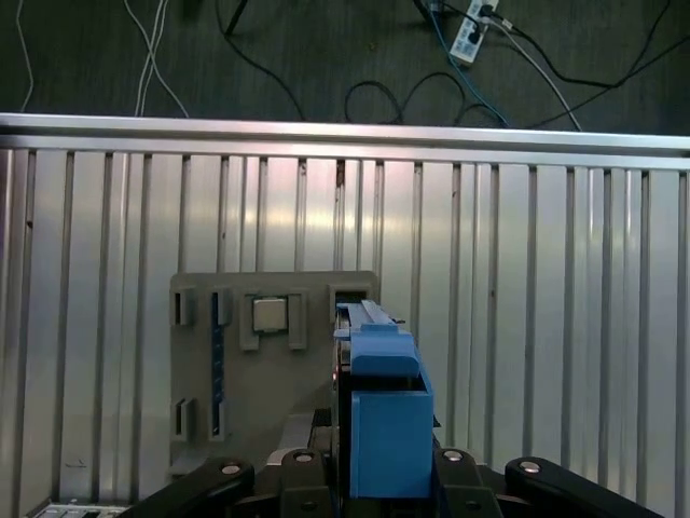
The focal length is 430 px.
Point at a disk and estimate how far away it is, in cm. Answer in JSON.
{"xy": [383, 422], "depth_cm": 11.0}
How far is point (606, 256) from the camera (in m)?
0.446
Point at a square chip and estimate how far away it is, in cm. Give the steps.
Pixel: (271, 315)
Endpoints: (252, 315), (287, 315)
Span in the image = 287 - 252 = 35 px
Physical span ≈ 3.3 cm
Depth = focal length * physical span / span in the image = 430 * 3.3 / 35 = 40.5 cm
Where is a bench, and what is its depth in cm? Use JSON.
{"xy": [539, 271], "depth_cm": 44.1}
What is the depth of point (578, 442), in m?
0.435
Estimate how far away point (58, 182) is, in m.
0.438
